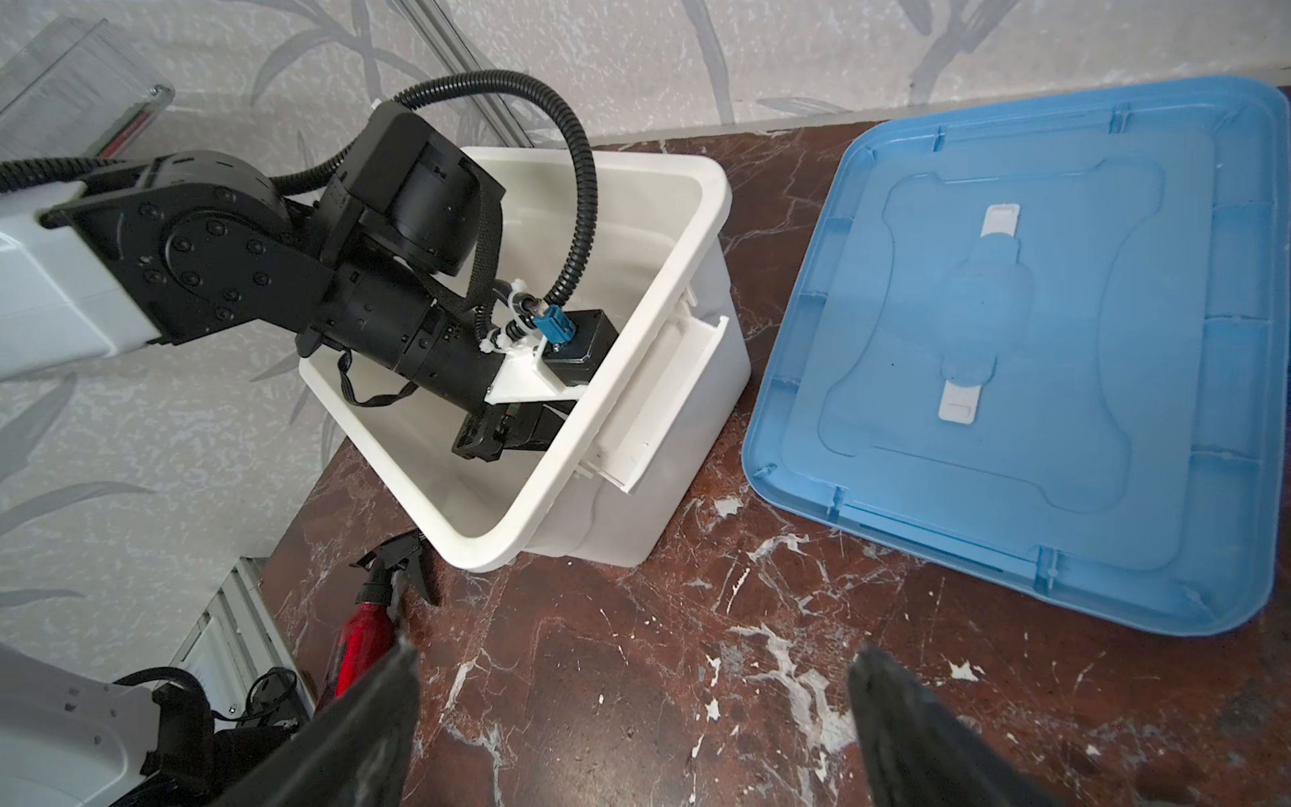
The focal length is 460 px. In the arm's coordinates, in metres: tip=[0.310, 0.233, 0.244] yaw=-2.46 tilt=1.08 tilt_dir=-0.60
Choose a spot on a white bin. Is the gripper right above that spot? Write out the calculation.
White bin: at (585, 500)
Going straight down, the gripper lands at: (809, 687)
Gap right in the picture ≈ -0.082 m
Gap up in the picture ≈ 0.083 m
Picture right, in the arm's axes = (cos(yaw), sin(yaw)) = (cos(-2.46), sin(-2.46)) = (-0.777, -0.630)
Picture up, in the arm's axes = (-sin(yaw), cos(yaw)) = (0.630, -0.777)
Move = gap right × picture right + gap up × picture up = -0.082 × (-0.777, -0.630) + 0.083 × (0.630, -0.777) = (0.116, -0.013) m
Target = tip + move = (0.310, 0.233) + (0.116, -0.013) = (0.426, 0.220) m
Length of the move = √(0.116² + (-0.013)²) = 0.117 m
Lined up (within 0.02 m)? 0.117 ≥ 0.02, so no
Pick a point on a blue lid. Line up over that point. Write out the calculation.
Blue lid: at (1046, 261)
Going straight down, the gripper lands at: (809, 687)
Gap right in the picture ≈ 0.200 m
Gap up in the picture ≈ 0.226 m
Picture right, in the arm's axes = (cos(yaw), sin(yaw)) = (cos(-2.46), sin(-2.46)) = (-0.777, -0.630)
Picture up, in the arm's axes = (-sin(yaw), cos(yaw)) = (0.630, -0.777)
Move = gap right × picture right + gap up × picture up = 0.200 × (-0.777, -0.630) + 0.226 × (0.630, -0.777) = (-0.013, -0.302) m
Target = tip + move = (0.310, 0.233) + (-0.013, -0.302) = (0.297, -0.069) m
Length of the move = √((-0.013)² + (-0.302)²) = 0.302 m
Lined up before moving (within 0.02 m)? 0.302 ≥ 0.02, so no
